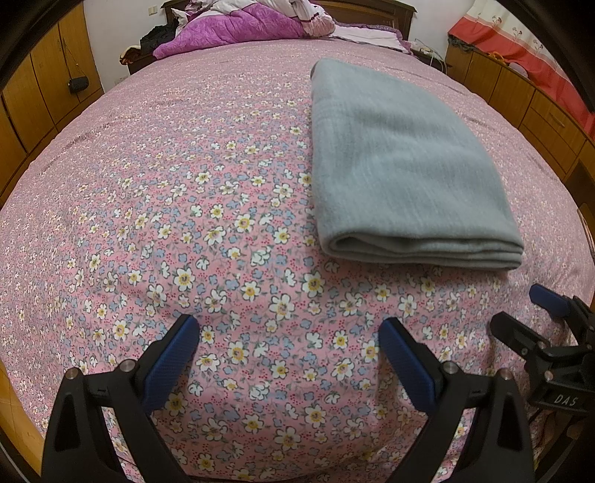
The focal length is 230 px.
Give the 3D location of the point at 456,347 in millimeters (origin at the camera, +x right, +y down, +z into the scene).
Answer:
(111, 62, 111)

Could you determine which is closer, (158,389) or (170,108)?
(158,389)

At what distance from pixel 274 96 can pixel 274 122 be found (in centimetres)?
7.5

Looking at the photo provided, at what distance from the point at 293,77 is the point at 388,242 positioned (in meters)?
0.30

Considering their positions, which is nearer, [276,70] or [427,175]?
[427,175]

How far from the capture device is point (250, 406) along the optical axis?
9.7cm

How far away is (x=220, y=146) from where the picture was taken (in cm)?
15.8

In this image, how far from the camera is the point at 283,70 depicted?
291 mm

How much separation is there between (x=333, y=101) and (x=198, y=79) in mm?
308

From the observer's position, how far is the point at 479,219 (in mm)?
115

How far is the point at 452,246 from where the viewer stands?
0.364 ft

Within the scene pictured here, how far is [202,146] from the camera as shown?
0.16 meters

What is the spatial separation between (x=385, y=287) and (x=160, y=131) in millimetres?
242

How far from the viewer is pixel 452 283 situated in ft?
0.43

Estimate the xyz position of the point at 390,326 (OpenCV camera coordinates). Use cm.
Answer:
(5.1, 3.6, 10.2)

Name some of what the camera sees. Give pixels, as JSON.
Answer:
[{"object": "pants", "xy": [402, 167]}, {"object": "sheet", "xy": [185, 207]}]

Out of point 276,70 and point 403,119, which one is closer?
point 403,119

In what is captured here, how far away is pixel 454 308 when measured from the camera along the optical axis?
0.12 metres
